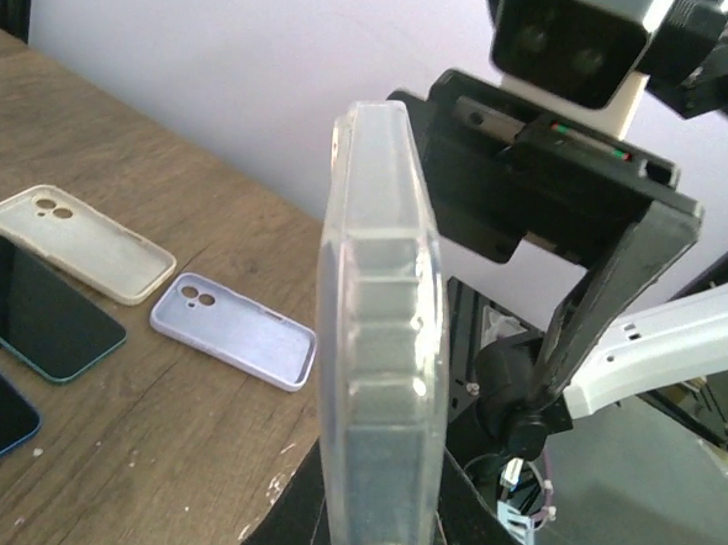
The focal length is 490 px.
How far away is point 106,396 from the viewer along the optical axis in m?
0.365

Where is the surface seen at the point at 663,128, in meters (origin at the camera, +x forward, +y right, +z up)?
(0.575, 0.363, 0.174)

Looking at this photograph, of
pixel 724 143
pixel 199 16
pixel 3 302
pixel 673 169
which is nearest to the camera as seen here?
pixel 673 169

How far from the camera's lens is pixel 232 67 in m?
0.663

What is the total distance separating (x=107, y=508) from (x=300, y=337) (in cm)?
23.0

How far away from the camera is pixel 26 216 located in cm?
44.5

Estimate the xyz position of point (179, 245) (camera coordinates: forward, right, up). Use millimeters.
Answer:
(517, -196, 28)

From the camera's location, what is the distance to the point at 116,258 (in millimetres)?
461

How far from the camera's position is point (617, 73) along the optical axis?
143 mm

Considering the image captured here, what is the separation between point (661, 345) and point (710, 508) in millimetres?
441

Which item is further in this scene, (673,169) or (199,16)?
(199,16)

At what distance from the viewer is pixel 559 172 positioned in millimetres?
176

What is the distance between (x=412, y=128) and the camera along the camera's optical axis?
0.581 ft

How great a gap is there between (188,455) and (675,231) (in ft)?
1.137

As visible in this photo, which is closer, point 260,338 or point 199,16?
point 260,338

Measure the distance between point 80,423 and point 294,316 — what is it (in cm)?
22.9

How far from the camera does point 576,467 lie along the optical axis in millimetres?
559

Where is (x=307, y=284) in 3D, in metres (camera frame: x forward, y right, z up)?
(0.573, -0.066, -0.014)

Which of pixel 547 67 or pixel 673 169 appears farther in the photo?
pixel 673 169

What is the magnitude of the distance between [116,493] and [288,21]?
556 millimetres

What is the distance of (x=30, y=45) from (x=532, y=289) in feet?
2.714

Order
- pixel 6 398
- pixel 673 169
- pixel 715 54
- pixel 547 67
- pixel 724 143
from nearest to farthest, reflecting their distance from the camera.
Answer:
pixel 547 67 < pixel 673 169 < pixel 715 54 < pixel 6 398 < pixel 724 143

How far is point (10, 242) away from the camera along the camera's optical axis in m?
0.412
